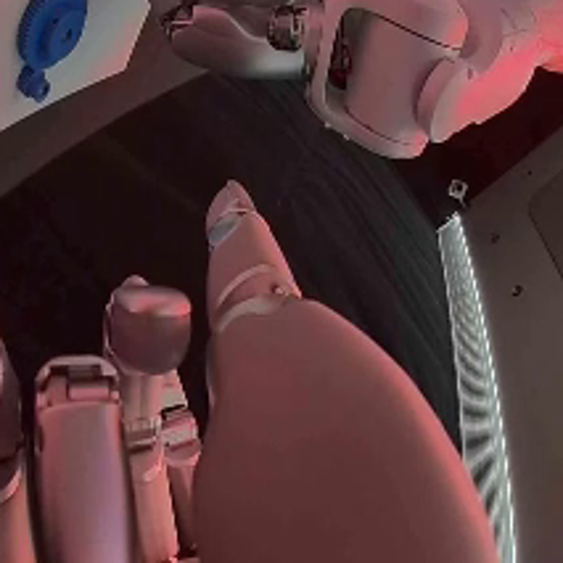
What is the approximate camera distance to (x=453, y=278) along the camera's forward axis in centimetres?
233.9

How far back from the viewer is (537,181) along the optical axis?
7.608 ft

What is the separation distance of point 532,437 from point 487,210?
67.51 inches

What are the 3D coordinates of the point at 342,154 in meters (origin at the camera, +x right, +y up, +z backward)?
(0.332, 0.550, -1.895)

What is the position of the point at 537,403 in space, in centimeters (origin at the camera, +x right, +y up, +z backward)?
(115.4, -38.5, -133.1)

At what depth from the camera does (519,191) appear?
2.41 meters

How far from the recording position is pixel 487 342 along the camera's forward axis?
177.4 centimetres

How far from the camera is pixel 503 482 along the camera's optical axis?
120.6 centimetres

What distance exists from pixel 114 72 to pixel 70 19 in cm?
15.9

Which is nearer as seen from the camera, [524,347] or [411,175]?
[524,347]

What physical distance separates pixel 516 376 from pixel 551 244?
0.81 m

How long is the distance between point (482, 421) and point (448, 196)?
5.478ft

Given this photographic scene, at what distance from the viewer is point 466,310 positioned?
2.06 metres

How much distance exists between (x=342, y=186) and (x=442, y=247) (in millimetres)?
1407

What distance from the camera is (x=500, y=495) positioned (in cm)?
117.3

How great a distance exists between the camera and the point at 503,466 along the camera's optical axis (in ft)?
4.11

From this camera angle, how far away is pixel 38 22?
184 mm

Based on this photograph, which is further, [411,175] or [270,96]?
[411,175]

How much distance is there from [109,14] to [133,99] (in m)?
0.20

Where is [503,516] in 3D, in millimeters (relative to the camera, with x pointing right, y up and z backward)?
(879, -679, -1104)
